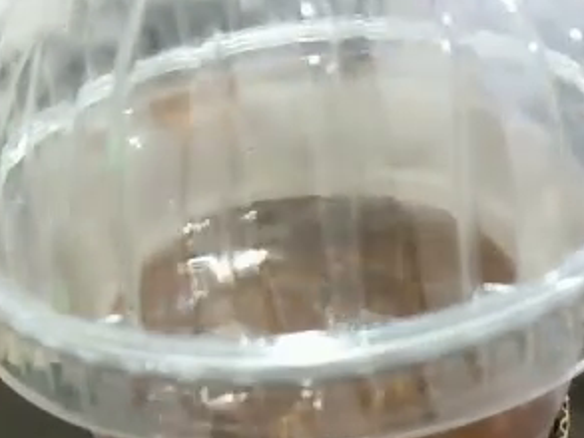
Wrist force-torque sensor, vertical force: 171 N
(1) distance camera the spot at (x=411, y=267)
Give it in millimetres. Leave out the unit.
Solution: 76
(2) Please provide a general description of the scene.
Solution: The photo is a blurry close-up of a round, see-through container that fills nearly the whole view. Something brown is visible inside it, and bright reflections shine on its clear surface. Small dark areas appear at the lower corners.
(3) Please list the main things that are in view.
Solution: A clear lid, a cup, brown contents
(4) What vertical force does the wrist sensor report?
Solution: 171 N
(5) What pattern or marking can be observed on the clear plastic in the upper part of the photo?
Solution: It has pale, streak-like lines running down it.
